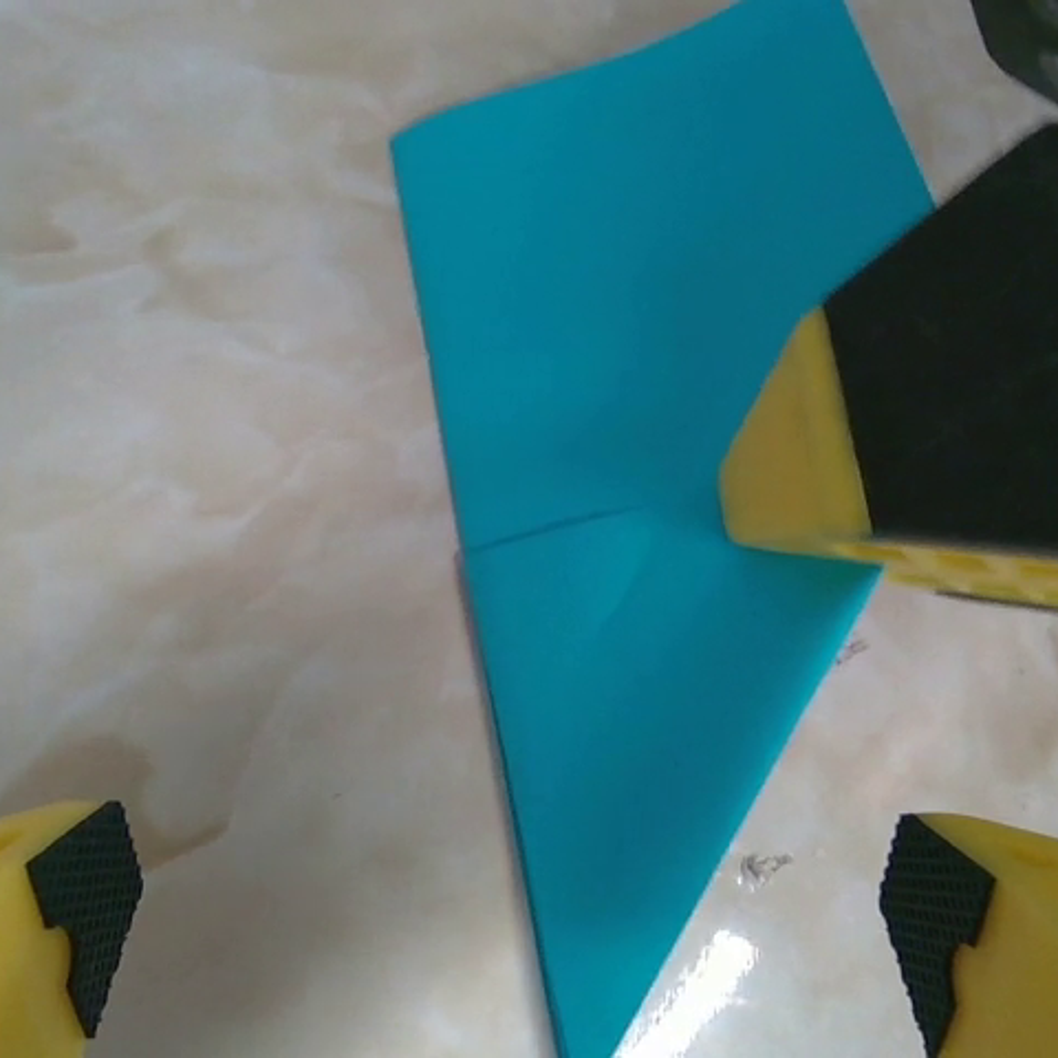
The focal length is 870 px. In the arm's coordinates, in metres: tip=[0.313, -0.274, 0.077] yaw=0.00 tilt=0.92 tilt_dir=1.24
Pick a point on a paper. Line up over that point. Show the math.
Paper: at (629, 225)
Where the gripper would land: (368, 867)
Offset right in the image ≈ 0.046 m
Offset up in the image ≈ 0.137 m
Image right, in the arm's axes = (cos(yaw), sin(yaw)) = (cos(0.00), sin(0.00)) = (1.000, 0.000)
Image up, in the arm's axes = (-sin(yaw), cos(yaw)) = (0.000, 1.000)
Move = offset right * image right + offset up * image up = 0.046 * (1.000, 0.000) + 0.137 * (0.000, 1.000) = (0.046, 0.137) m
Target = tip + move = (0.313, -0.274) + (0.046, 0.137) = (0.359, -0.137) m
Distance to move = sqrt(0.046^2 + 0.137^2) = 0.145 m
Lined up before moving (within 0.02 m)? 0.145 >= 0.02, so no
